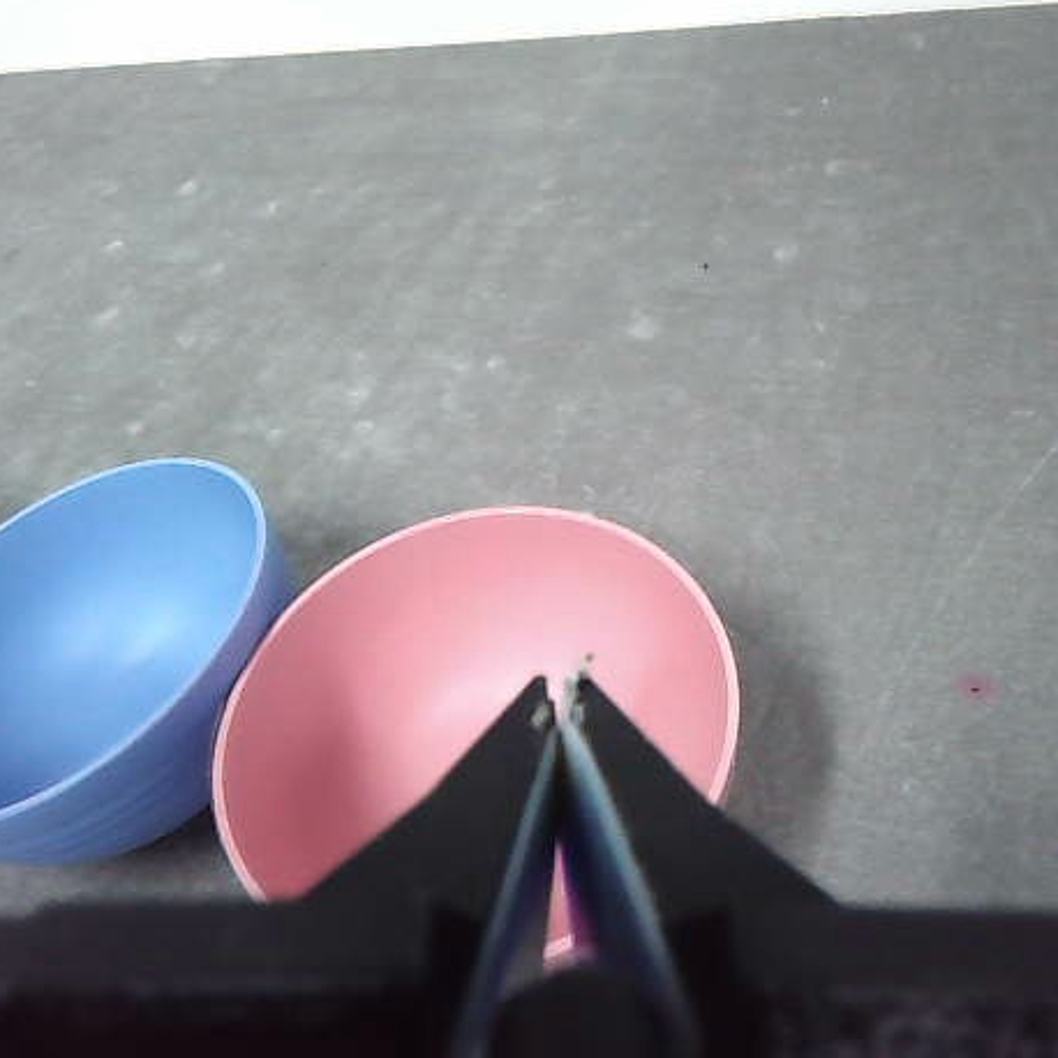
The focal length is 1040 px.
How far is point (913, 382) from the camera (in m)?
0.45
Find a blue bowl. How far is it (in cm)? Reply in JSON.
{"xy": [31, 721], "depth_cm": 38.3}
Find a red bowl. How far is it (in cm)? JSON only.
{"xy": [396, 659], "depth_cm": 35.4}
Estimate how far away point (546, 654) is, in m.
0.36
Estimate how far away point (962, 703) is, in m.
0.35
